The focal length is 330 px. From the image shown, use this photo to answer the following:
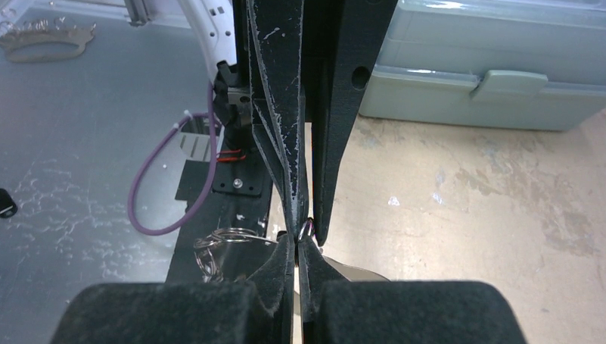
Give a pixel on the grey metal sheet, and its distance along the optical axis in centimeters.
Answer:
(66, 139), 48.3 centimeters

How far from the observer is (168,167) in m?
0.475

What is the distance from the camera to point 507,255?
0.458m

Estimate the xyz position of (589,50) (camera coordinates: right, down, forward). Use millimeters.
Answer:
(394, -167, 449)

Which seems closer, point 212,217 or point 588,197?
point 212,217

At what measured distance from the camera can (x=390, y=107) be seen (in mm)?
537

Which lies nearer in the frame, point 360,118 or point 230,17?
point 230,17

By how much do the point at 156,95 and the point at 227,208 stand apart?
0.245 meters

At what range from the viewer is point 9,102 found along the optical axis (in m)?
0.507

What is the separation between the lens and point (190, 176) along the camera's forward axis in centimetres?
47.0

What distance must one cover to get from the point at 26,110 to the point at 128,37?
21.7 centimetres

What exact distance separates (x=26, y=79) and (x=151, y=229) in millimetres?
381

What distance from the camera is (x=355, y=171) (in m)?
0.508

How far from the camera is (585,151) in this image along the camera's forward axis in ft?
1.910

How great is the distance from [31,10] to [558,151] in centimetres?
101.3

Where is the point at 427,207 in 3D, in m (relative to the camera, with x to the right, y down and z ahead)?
(0.184, 0.053, 0.486)

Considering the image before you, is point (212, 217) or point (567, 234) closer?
point (212, 217)

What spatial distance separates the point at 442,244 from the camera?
457 millimetres
